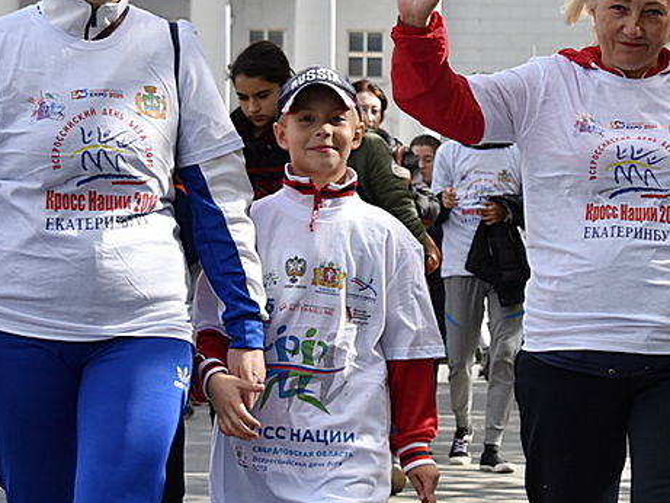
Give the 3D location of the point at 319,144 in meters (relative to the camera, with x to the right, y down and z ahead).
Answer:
(-0.04, -0.25, 5.14)

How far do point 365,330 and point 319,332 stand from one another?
0.11 meters

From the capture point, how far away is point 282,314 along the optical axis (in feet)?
16.4

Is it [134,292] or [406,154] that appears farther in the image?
[406,154]

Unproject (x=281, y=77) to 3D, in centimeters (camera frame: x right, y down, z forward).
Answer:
(-17, -56, 693)

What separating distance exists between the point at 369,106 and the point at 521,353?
4694 millimetres

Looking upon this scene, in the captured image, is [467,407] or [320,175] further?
[467,407]

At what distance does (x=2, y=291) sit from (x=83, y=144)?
35 centimetres

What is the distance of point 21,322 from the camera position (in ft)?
14.8

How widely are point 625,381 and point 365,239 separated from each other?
0.70 m

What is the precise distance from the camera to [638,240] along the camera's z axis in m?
5.01

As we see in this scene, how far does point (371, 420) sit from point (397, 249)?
44 cm

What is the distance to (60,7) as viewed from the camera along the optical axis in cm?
467

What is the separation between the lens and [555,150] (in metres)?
5.14

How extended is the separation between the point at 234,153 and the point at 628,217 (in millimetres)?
958

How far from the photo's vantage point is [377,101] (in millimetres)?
10450

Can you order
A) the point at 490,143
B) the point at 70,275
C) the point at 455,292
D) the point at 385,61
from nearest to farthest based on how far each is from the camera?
the point at 70,275, the point at 490,143, the point at 455,292, the point at 385,61

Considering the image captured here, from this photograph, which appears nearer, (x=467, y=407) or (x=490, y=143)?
(x=490, y=143)

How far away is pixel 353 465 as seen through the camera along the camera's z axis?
4844 mm

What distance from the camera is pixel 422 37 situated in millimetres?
4957

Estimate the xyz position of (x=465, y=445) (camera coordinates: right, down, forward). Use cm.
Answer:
(79, 118, 1304)

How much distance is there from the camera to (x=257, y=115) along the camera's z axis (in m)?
7.17

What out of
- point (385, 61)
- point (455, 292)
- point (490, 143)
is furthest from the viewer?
point (385, 61)
